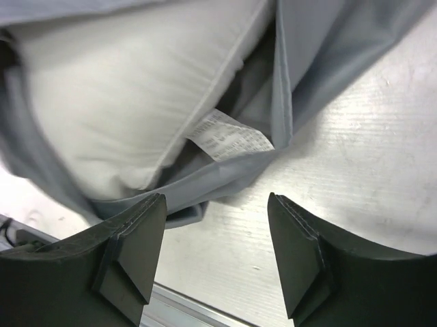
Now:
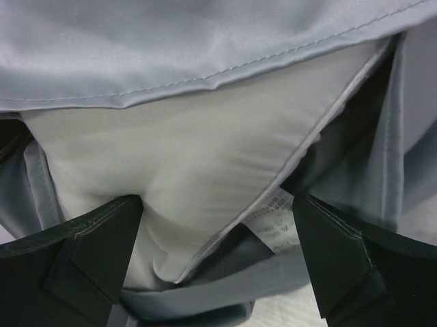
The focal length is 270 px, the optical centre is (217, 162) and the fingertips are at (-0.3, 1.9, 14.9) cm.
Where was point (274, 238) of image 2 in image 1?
[214, 148]
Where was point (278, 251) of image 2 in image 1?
[218, 158]
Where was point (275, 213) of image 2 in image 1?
[214, 127]
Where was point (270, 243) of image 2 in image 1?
[211, 153]
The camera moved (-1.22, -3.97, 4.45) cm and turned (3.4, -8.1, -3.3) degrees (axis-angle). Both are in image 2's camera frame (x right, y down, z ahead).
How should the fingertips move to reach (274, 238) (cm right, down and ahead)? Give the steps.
Match in image 1: (214, 148)
Lens distortion: small
With the camera's turn undone = (214, 148) rotated by (-3.4, 8.1, 3.3) degrees = (253, 165)
Parallax in y = 165 - 238 = -73 px
Pixels from centre = 165 - 162 = 3 px
Depth = (focal length · move down - pixels from centre · move ahead) / parallax = (270 · (-3.97) - 3 · 4.45) / (-73) = (-1071.9 - 13.35) / (-73) = -1085.25 / (-73) = 14.9 cm
Right of the camera = (x - centre x) · depth / focal length = (274 - 217) · 14.9 / 270 = 3.1 cm
Down from the camera = (y - centre y) · depth / focal length = (238 - 162) · 14.9 / 270 = 4.2 cm
From the fingertips = (right, down, depth) - fingertips = (3.1, 4.2, 14.9) - (-0.3, 1.9, 14.9) = (3.4, 2.3, 0.0) cm
Between the fingers? maybe
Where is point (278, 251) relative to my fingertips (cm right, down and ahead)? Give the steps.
Match in image 1: (218, 158)
Lens distortion: small
With the camera's turn undone = (218, 158) rotated by (-3.4, 8.1, 3.3) degrees = (256, 175)
Parallax in y = 175 - 251 = -76 px
Pixels from centre = 175 - 162 = 13 px
Depth = (focal length · move down - pixels from centre · move ahead) / parallax = (270 · (-3.97) - 13 · 4.45) / (-76) = (-1071.9 - 57.85) / (-76) = -1129.75 / (-76) = 14.9 cm
Right of the camera = (x - centre x) · depth / focal length = (278 - 217) · 14.9 / 270 = 3.4 cm
Down from the camera = (y - centre y) · depth / focal length = (251 - 162) · 14.9 / 270 = 4.9 cm
From the fingertips = (right, down, depth) - fingertips = (3.4, 4.9, 14.9) - (-0.3, 1.9, 14.9) = (3.7, 3.0, 0.0) cm
Between the fingers? no
